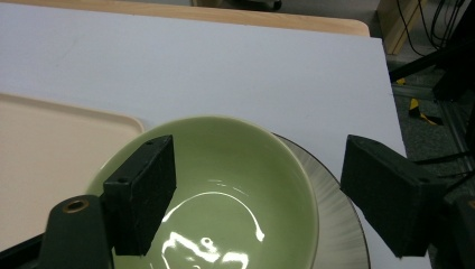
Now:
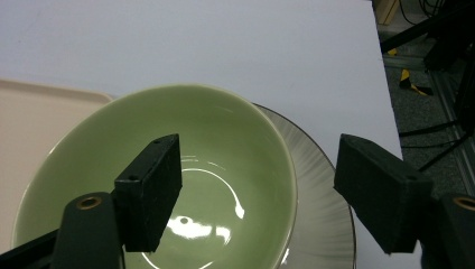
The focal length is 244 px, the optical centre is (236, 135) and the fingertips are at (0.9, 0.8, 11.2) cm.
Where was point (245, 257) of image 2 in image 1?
out of view
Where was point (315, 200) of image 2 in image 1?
[332, 226]
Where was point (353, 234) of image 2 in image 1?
[368, 262]
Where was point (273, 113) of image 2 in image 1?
[292, 143]
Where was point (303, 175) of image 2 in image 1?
[319, 202]
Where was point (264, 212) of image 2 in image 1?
[284, 237]
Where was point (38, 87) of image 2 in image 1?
[72, 109]
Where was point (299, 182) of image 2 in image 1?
[319, 206]
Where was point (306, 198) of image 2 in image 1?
[324, 224]
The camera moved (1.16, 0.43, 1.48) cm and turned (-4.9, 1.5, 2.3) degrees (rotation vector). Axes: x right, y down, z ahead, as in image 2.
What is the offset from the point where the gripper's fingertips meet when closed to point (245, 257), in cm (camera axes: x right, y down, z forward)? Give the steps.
Match in image 1: out of view, so can't triangulate
Estimated depth: about 14.0 cm
Right of the camera = (x - centre x) * depth / focal length = (245 - 236) * 14.0 / 244 = 0.5 cm
Down from the camera = (y - centre y) * depth / focal length = (257 - 135) * 14.0 / 244 = 7.0 cm
From the fingertips = (right, down, depth) - fingertips = (0.5, 7.0, 14.0) - (0.9, 0.8, 11.2) = (-0.4, 6.2, 2.8) cm
Would the fingertips close on that exact spot? no
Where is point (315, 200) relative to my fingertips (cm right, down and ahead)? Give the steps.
Match in image 1: (332, 226)
Lens distortion: small
With the camera's turn undone = (332, 226) rotated by (4.9, -1.5, -2.3) degrees = (325, 199)
Parallax in x = 325 - 315 = 10 px
Pixels from centre = 325 - 236 = 89 px
Depth = (focal length * move right - pixels from centre * move ahead) / parallax = (244 * 1.16 - 89 * 1.48) / 10 = (283.04 - 131.72) / 10 = 151.32 / 10 = 15.1 cm
Right of the camera = (x - centre x) * depth / focal length = (315 - 236) * 15.1 / 244 = 4.9 cm
Down from the camera = (y - centre y) * depth / focal length = (200 - 135) * 15.1 / 244 = 4.0 cm
From the fingertips = (right, down, depth) - fingertips = (4.9, 4.0, 15.1) - (0.9, 0.8, 11.2) = (4.0, 3.2, 3.9) cm
Would the fingertips close on that exact spot? no
